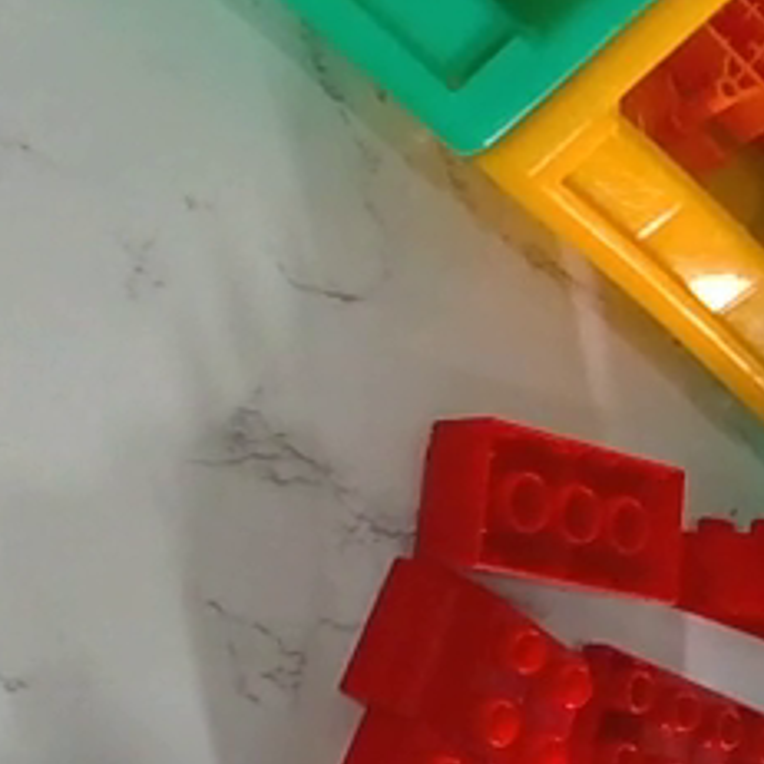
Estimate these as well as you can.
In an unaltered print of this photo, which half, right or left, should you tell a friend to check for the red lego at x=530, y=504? Right
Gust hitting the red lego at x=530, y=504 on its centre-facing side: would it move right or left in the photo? Right
